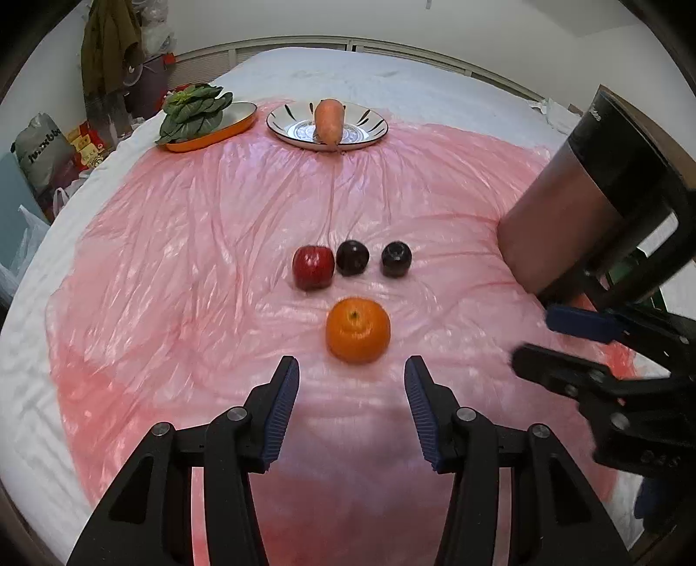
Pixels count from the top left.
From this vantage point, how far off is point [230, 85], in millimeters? 480 millimeters
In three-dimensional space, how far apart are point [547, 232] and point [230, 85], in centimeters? 74.5 centimeters
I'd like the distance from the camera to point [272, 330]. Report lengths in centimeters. 18.3 centimeters
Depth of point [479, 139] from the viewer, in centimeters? 38.9 centimeters
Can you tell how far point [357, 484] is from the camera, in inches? 4.9 inches
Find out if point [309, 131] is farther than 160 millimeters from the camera yes
